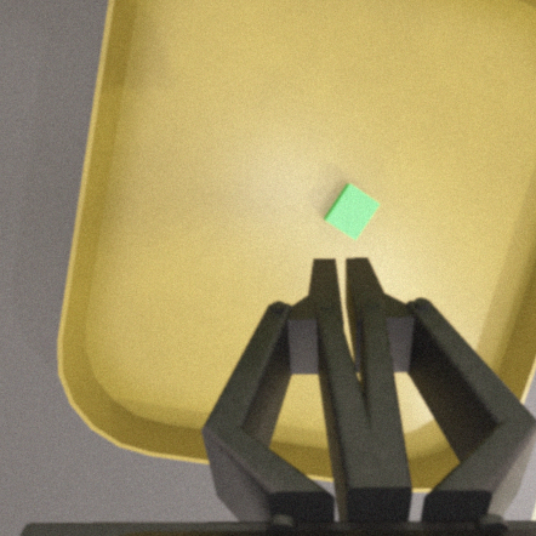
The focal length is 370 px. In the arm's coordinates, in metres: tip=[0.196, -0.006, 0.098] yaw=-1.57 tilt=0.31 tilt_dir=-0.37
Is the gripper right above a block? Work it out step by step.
Block: at (351, 211)
Going straight down, the gripper lands at: (314, 245)
Gap right in the picture ≈ 0.021 m
Gap up in the picture ≈ 0.023 m
Picture right, in the arm's axes = (cos(yaw), sin(yaw)) = (cos(-1.57), sin(-1.57)) = (0.001, -1.000)
Picture up, in the arm's axes = (-sin(yaw), cos(yaw)) = (1.000, 0.001)
Move = gap right · picture right + gap up · picture up = 0.021 · (0.001, -1.000) + 0.023 · (1.000, 0.001) = (0.023, -0.021) m
Goal = tip + move = (0.196, -0.006) + (0.023, -0.021) = (0.219, -0.027) m
Length of the move = √(0.023² + (-0.021)²) = 0.031 m
Lined up (within 0.02 m)? 0.031 ≥ 0.02, so no
